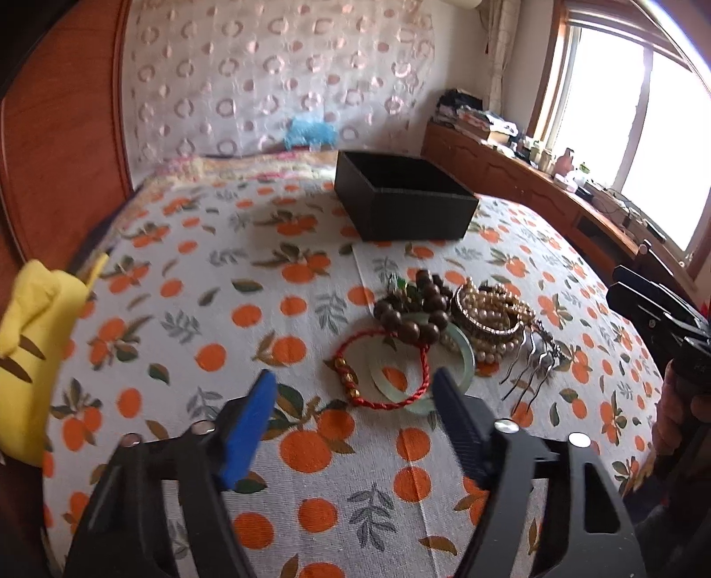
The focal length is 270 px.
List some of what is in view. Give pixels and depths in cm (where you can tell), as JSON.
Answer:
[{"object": "metal hair comb", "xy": [543, 355], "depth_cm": 19.2}, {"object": "red cord bracelet", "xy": [382, 374]}, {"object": "bright window", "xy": [640, 111]}, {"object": "open black box", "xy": [400, 200], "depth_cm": 23.7}, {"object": "yellow plush toy", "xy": [31, 338]}, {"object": "bedspread", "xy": [187, 285], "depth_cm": 19.2}]

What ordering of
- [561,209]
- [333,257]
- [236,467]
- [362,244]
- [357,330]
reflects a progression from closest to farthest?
[236,467] → [357,330] → [333,257] → [362,244] → [561,209]

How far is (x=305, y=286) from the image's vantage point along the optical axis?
8.26 inches

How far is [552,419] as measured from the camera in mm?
153

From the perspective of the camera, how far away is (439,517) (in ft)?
0.353

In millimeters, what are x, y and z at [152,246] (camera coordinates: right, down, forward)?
(-207, -58, 219)

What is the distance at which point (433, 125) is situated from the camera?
184.9 centimetres

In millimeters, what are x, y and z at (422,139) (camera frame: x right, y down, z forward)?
(583, -1402, 2002)

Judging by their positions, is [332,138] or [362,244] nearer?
[362,244]

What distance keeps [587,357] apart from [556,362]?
0.199 ft

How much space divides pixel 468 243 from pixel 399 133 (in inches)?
82.20

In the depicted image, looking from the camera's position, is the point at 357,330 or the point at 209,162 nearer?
the point at 357,330

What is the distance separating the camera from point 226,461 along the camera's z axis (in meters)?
0.060

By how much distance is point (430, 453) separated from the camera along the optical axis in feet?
0.440

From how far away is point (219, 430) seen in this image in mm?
69

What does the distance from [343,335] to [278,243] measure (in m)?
0.116

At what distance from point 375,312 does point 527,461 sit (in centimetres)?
14.0

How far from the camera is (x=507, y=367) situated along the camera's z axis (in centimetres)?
18.4
